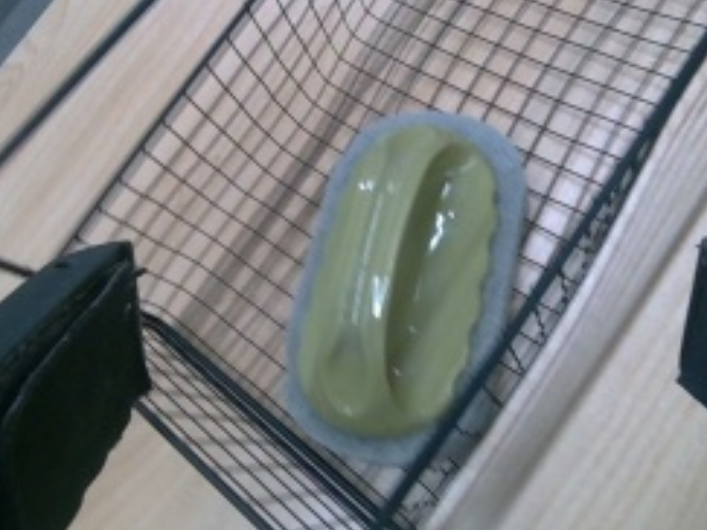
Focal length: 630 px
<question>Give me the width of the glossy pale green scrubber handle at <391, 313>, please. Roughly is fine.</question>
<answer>About 6 cm.</answer>
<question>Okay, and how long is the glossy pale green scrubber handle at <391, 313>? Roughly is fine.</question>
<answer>About 11 cm.</answer>
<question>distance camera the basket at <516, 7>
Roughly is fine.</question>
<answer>About 28 cm.</answer>
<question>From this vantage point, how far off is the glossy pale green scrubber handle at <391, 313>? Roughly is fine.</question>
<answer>About 21 cm.</answer>
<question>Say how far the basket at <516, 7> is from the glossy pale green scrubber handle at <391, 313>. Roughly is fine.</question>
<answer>About 16 cm.</answer>
